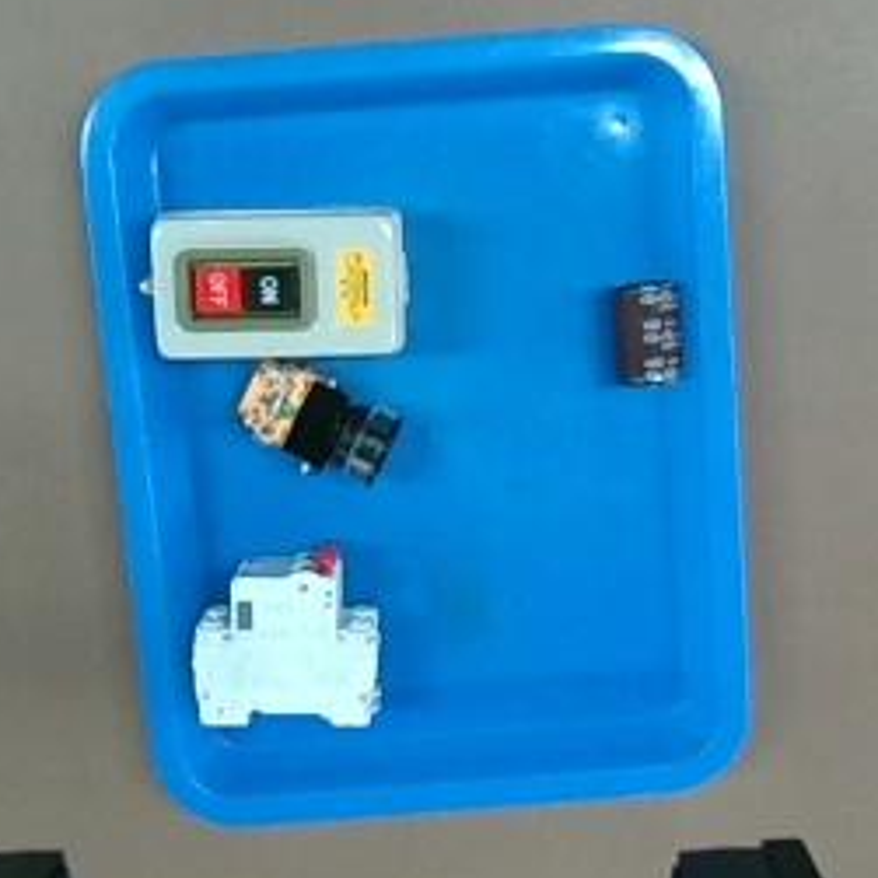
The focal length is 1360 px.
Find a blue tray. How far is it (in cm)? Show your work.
Pixel: (543, 540)
Endpoints: (393, 43), (452, 807)
Apparent span = √((452 - 393)² + (807 - 43)²) = 766 px
Actual span ≈ 32.8 cm
Depth = focal length × actual span / apparent span = 1360 × 32.8 / 766 = 58.2 cm
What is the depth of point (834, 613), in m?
0.61
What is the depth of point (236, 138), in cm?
57.4
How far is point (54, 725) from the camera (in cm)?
62.0
